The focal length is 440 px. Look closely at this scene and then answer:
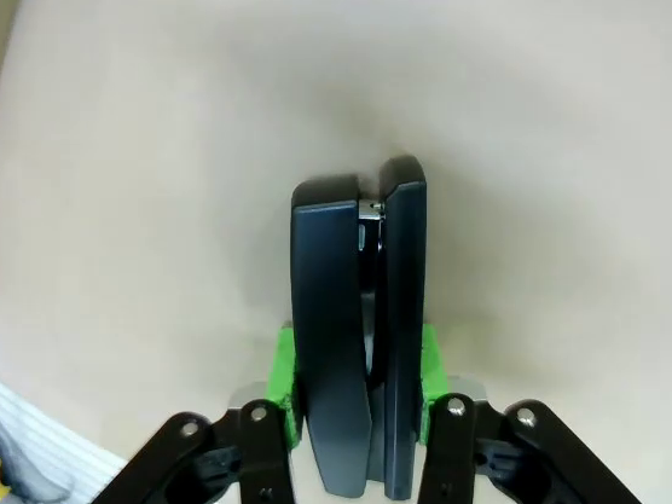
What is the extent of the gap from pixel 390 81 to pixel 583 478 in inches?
4.51

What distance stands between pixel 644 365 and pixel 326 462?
0.137 metres

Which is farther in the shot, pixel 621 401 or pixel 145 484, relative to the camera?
pixel 621 401

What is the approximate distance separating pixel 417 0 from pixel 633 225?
0.342 ft

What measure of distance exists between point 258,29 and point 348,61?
1.13 inches

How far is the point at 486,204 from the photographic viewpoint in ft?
0.435

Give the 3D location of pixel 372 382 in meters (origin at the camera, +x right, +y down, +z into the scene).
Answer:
(0.011, 0.038, 0.125)

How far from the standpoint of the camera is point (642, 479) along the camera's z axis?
180mm

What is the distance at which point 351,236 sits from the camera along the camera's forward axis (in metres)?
0.106

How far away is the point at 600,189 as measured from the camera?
0.127 m

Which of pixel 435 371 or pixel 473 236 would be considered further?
pixel 473 236

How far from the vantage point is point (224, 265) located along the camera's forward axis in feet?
0.488

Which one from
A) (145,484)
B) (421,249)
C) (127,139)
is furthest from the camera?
(127,139)

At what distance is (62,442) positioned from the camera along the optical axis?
0.421m

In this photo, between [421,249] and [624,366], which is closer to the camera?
[421,249]

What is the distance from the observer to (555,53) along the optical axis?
0.369 feet

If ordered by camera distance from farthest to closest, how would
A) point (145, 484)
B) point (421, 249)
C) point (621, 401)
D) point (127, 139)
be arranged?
point (621, 401)
point (127, 139)
point (421, 249)
point (145, 484)

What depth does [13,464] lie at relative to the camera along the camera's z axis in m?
0.455

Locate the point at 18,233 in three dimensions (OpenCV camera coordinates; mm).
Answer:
(-134, -7, 152)

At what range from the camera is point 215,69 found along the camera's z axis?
123mm

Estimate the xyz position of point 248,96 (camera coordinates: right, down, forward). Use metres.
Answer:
(-0.026, -0.047, 0.126)

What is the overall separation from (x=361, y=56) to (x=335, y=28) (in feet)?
0.037

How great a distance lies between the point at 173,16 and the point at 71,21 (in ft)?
0.135
